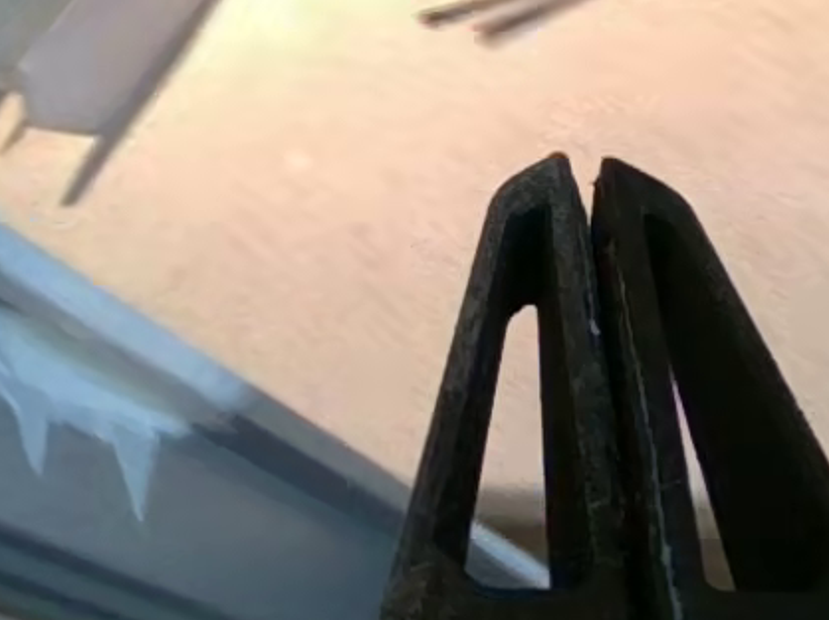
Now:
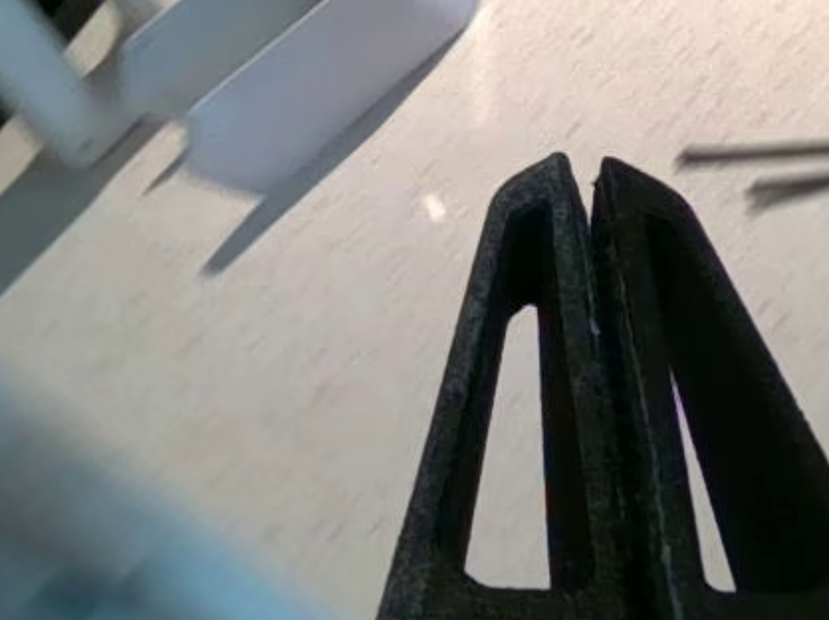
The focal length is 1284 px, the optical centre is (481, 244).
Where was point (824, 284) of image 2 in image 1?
[550, 95]
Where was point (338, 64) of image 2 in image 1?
[138, 8]
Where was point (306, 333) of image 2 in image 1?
[155, 228]
